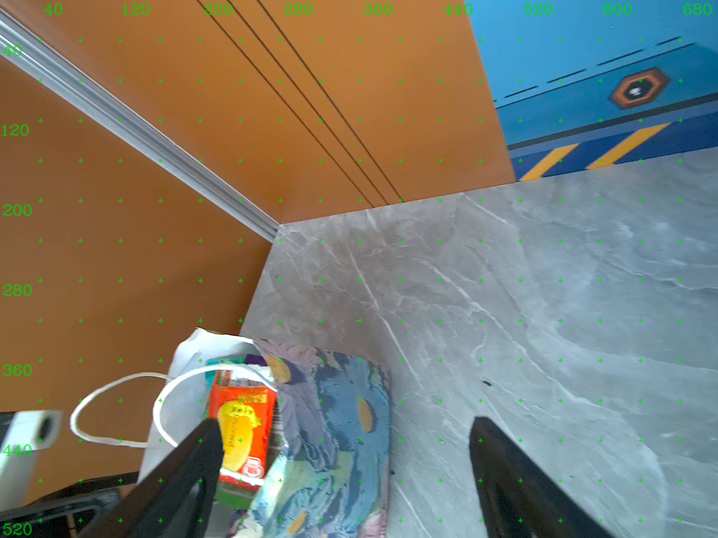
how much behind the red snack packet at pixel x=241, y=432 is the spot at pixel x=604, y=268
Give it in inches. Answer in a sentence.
From the camera, the spot at pixel x=604, y=268 is more distant than the red snack packet at pixel x=241, y=432 by 3.3 inches.

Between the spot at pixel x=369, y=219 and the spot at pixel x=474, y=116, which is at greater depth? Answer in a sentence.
In terms of distance to the camera, between the spot at pixel x=369, y=219 and the spot at pixel x=474, y=116 the larger belongs to the spot at pixel x=369, y=219.

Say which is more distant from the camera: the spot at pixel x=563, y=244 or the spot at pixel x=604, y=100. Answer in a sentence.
Depth comparison of the spot at pixel x=563, y=244 and the spot at pixel x=604, y=100: the farther is the spot at pixel x=563, y=244.

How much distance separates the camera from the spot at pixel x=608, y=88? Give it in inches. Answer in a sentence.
Seen from the camera, the spot at pixel x=608, y=88 lies at a depth of 13.5 inches.

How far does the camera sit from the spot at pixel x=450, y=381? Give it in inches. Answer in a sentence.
In this image, the depth of the spot at pixel x=450, y=381 is roughly 16.7 inches.

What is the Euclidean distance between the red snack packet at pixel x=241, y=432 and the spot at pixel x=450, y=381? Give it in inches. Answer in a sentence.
The estimated distance from the spot at pixel x=450, y=381 to the red snack packet at pixel x=241, y=432 is 10.8 inches.

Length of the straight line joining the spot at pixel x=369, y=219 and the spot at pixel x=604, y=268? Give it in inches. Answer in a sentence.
The actual distance between the spot at pixel x=369, y=219 and the spot at pixel x=604, y=268 is close to 15.7 inches.

